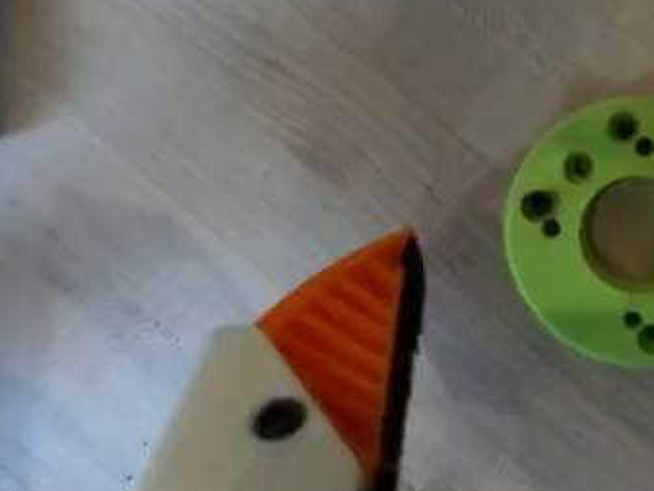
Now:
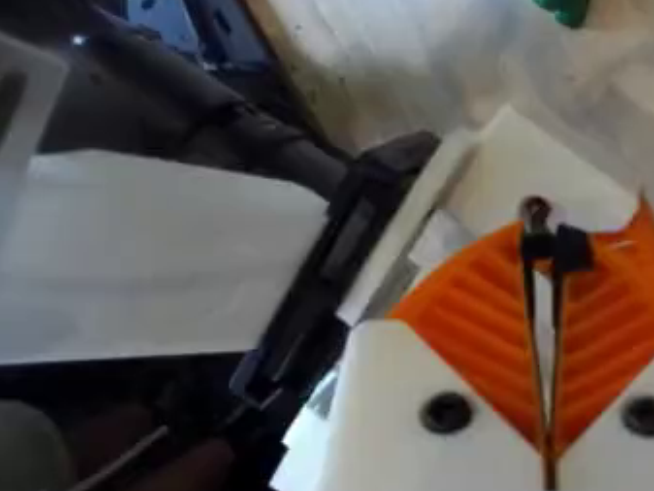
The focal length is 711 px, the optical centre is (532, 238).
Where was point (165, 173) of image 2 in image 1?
out of view
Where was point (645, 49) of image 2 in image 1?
[73, 130]
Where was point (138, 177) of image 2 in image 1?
out of view
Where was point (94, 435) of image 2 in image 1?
out of view
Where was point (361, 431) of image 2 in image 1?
on the gripper
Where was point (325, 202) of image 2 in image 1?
out of view
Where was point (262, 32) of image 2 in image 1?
out of view
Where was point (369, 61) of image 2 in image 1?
out of view
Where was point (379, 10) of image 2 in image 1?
out of view
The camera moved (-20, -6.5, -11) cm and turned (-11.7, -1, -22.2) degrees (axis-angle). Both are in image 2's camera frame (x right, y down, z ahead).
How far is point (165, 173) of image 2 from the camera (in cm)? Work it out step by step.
Same point in image 1: out of view, so can't triangulate
Depth ~ 18.9 cm
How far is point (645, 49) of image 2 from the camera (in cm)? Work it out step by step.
Same point in image 1: (73, 130)
Lens distortion: small
Corrected for the turn = (73, 130) rotated by (11.7, 1, 22.2) degrees = (163, -200)
Shift in x = 163 - 645 = -482 px
Pixels from centre = 163 - 532 = -369 px
Depth = (focal length * move right - pixels from centre * move ahead) / shift = (711 * (-20) - (-369) * (-11)) / (-482) = (-14220 - 4059) / (-482) = -18279 / (-482) = 37.9 cm
